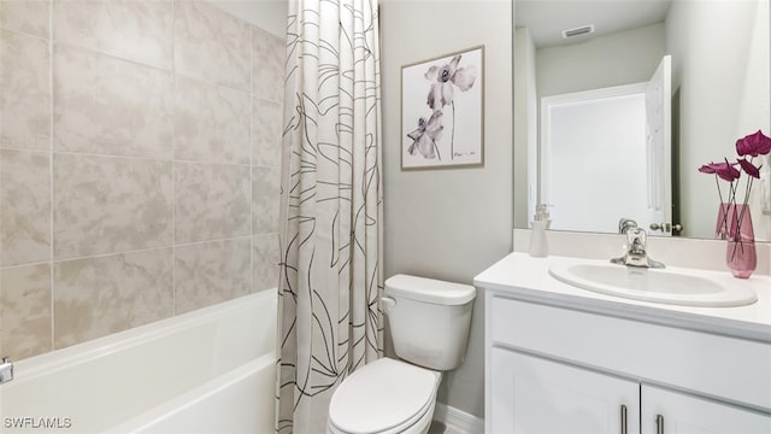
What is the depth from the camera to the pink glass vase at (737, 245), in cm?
100.4
